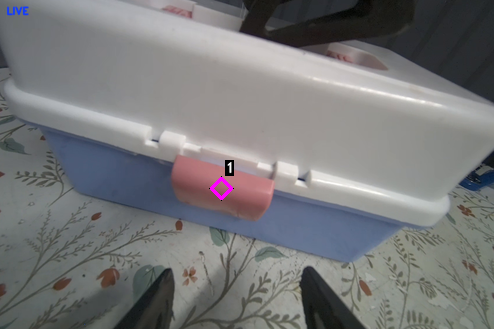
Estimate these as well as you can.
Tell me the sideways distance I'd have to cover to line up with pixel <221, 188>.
0.7 centimetres left.
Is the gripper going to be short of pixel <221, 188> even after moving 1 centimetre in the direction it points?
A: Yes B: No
A: Yes
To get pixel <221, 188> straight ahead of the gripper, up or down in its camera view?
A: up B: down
A: up
